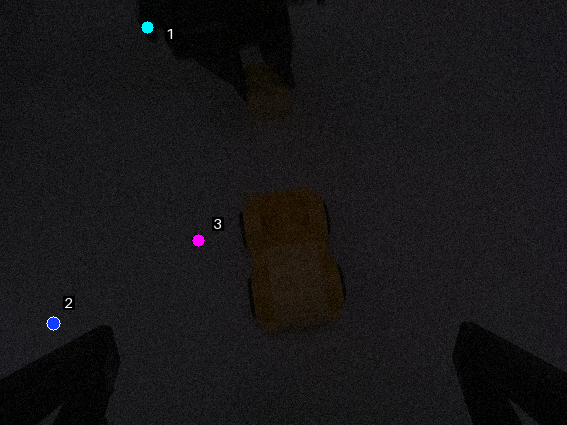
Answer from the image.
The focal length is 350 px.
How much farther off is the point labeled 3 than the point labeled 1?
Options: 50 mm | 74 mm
74 mm
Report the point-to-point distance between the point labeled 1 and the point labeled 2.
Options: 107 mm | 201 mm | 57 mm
201 mm
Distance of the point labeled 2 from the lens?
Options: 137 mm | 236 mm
236 mm
